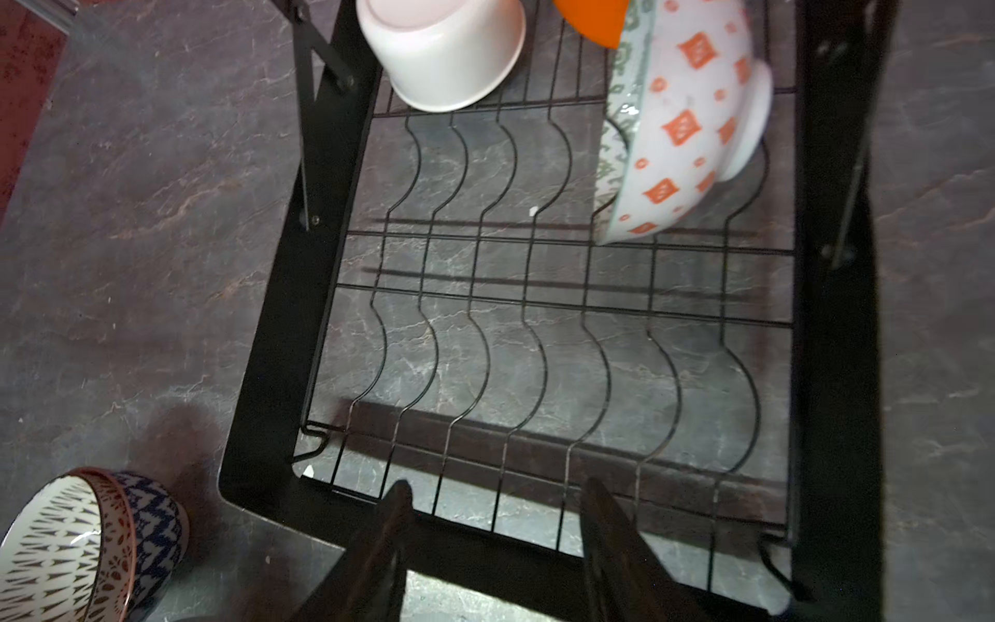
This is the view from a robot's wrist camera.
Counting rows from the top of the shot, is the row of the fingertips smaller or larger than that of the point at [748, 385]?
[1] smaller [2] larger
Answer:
[2] larger
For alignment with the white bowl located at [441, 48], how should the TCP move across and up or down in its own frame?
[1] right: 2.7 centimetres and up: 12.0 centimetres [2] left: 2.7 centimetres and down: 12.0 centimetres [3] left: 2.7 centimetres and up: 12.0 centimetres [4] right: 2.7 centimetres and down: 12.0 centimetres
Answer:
[3] left: 2.7 centimetres and up: 12.0 centimetres
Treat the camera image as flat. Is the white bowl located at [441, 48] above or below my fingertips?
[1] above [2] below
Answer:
[1] above
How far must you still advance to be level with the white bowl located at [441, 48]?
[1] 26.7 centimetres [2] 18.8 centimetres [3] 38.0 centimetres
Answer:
[2] 18.8 centimetres
